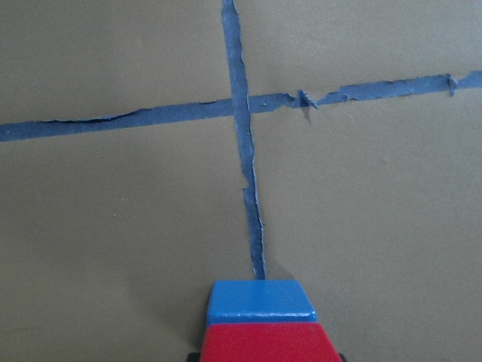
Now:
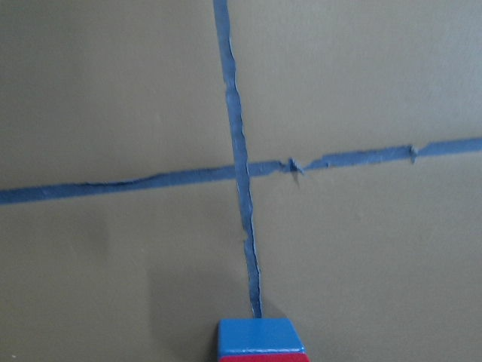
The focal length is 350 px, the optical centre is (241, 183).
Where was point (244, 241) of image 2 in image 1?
[244, 189]
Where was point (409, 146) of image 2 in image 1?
[447, 76]
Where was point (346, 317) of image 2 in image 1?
[367, 281]
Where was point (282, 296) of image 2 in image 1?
[290, 255]
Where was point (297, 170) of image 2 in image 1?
[308, 105]
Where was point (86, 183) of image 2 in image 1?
[56, 120]
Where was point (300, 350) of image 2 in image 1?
[311, 314]
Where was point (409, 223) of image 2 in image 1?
[445, 169]
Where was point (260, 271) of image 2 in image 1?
[263, 226]
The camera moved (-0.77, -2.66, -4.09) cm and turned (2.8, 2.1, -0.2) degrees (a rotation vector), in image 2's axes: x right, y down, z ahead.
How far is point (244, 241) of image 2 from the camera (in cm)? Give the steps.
In image 1: (244, 189)
Lens distortion: small
Without the rotation = (244, 189) rotated by (-2.8, -2.1, 0.2) degrees = (231, 206)
Shift in y = 206 − 241 = -35 px
Pixels from centre = 206 − 183 = 23 px
Depth = (focal length × move down − pixels from centre × move ahead) ÷ shift = (350 × (-2.66) − 23 × (-4.09)) ÷ (-35) = (-931 − (-94.07)) ÷ (-35) = -836.93 ÷ (-35) = 23.9 cm
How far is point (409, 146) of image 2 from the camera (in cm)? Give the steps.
In image 1: (447, 76)
Lens distortion: small
Without the rotation = (447, 76) rotated by (-2.8, -2.1, 0.2) degrees = (428, 97)
Shift in y = 97 − 146 = -49 px
Pixels from centre = 97 − 183 = -86 px
Depth = (focal length × move down − pixels from centre × move ahead) ÷ shift = (350 × (-2.66) − (-86) × (-4.09)) ÷ (-49) = (-931 − 351.74) ÷ (-49) = -1282.74 ÷ (-49) = 26.2 cm
